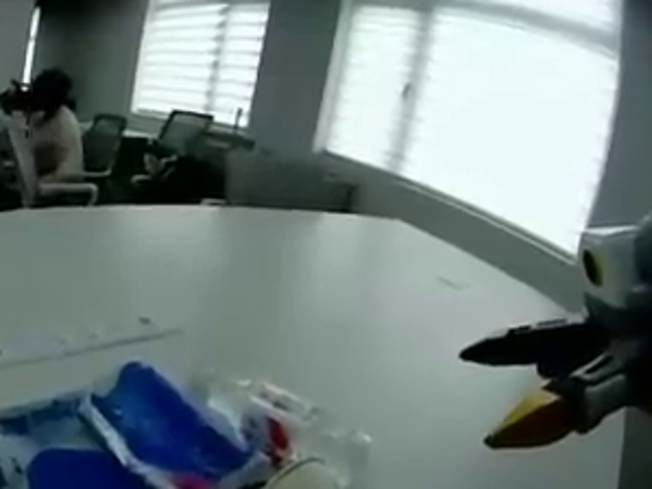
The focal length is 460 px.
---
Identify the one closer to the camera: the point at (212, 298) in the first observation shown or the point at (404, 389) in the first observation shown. point at (404, 389) in the first observation shown
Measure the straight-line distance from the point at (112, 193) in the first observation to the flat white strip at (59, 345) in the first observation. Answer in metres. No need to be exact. 2.57
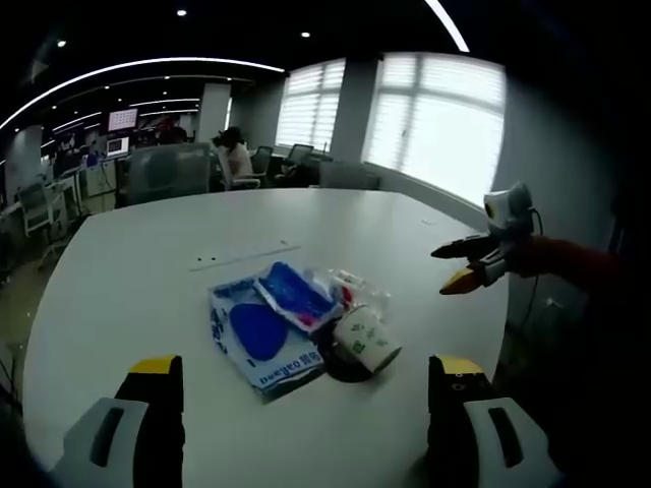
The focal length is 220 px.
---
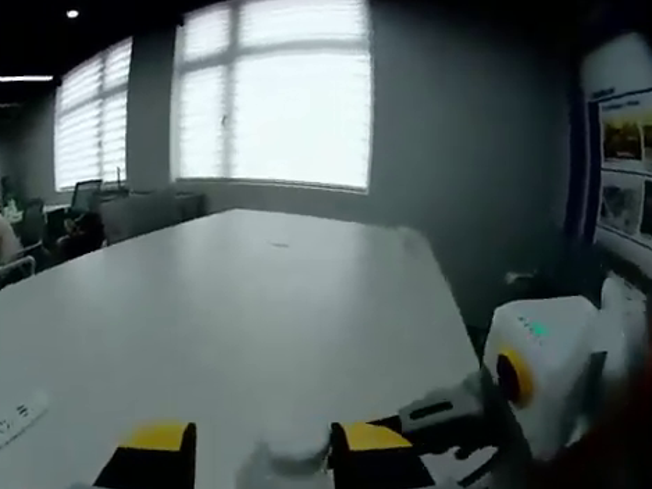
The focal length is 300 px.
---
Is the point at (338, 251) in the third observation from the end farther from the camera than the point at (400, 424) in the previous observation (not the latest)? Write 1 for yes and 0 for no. 1
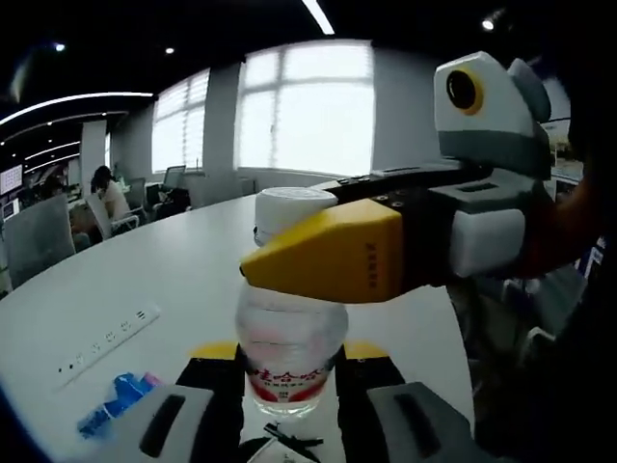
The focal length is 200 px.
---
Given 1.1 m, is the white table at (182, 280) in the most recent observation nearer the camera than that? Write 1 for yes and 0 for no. 1
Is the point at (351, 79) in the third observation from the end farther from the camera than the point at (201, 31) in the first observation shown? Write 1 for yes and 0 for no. 0
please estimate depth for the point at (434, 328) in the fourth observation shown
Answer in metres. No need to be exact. 0.34
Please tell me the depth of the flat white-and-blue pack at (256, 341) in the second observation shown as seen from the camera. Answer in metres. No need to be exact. 0.30
